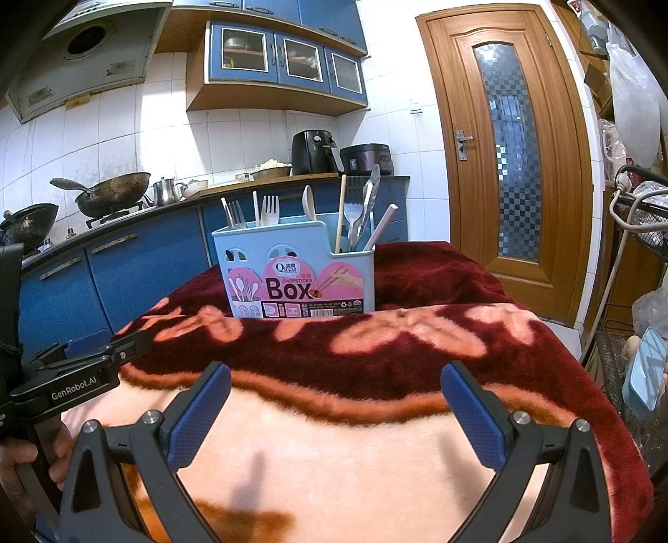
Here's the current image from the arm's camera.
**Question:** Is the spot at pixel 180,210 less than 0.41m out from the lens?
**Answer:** nope

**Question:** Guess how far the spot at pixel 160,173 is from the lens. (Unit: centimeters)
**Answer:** 90.5cm

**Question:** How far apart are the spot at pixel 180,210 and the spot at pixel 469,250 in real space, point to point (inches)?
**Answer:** 56.7in

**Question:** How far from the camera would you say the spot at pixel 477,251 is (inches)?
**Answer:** 51.8in

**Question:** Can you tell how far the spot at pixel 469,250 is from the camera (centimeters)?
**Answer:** 134.9cm

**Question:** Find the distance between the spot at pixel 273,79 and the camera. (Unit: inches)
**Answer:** 35.0in

